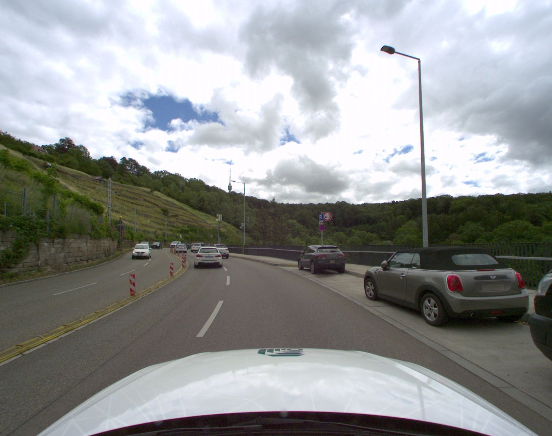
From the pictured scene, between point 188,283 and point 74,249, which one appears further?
point 74,249

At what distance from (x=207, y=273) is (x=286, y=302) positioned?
29.0 feet

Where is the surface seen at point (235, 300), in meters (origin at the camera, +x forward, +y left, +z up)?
(7.35, 1.08, -2.23)

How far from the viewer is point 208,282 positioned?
1109 centimetres

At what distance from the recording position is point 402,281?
6.03 m

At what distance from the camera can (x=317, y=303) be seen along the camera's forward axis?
6854 millimetres

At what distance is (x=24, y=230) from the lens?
13.6 meters

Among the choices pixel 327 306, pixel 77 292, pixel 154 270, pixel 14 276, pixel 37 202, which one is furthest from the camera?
pixel 37 202

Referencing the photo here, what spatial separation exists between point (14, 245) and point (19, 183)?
1199 centimetres

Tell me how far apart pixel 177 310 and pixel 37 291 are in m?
7.28

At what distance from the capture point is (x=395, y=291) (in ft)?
20.3

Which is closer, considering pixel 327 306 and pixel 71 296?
pixel 327 306

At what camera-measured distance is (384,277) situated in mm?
6528

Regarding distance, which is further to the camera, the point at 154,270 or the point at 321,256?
the point at 154,270

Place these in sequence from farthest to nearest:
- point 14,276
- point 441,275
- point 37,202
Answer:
point 37,202, point 14,276, point 441,275

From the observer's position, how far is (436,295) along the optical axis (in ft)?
16.0

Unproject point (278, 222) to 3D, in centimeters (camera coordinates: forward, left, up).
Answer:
(4712, -51, -77)

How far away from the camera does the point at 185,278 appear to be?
12.8 metres

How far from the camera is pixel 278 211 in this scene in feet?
157

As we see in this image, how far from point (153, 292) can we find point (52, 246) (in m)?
10.4

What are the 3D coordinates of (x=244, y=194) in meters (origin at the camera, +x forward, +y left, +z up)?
(40.57, 4.46, 3.37)

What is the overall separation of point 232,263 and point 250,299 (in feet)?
51.7

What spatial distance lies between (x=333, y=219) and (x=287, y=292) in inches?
430
